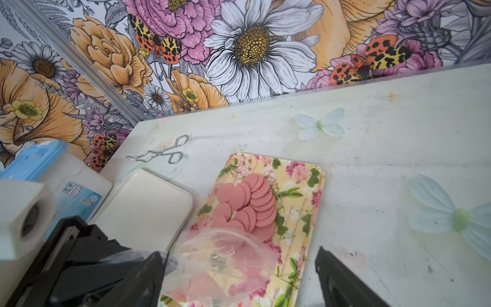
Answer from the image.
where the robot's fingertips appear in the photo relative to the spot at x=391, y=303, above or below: above
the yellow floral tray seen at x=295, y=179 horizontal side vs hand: right
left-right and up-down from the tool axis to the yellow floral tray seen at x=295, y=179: 10.3 centimeters right and 9.0 centimeters down
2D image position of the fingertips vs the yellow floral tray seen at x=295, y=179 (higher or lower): lower
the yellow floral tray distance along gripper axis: 21.8 centimeters
